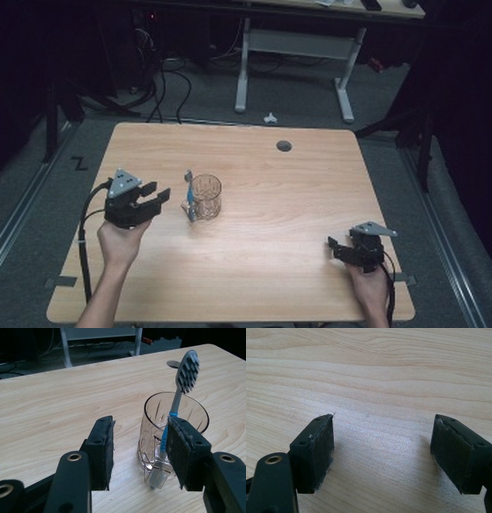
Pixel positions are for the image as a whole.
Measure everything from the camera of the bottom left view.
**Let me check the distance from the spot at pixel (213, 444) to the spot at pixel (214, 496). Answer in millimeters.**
Just about 263 mm.

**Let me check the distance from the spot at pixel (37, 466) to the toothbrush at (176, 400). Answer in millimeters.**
Just about 217 mm.

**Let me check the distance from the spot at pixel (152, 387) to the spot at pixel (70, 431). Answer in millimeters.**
Just about 221 mm.

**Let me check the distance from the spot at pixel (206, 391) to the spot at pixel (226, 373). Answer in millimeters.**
Just about 134 mm.

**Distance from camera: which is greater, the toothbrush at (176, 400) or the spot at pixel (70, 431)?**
the spot at pixel (70, 431)

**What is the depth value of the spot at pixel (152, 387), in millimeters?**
Depth: 407 mm.

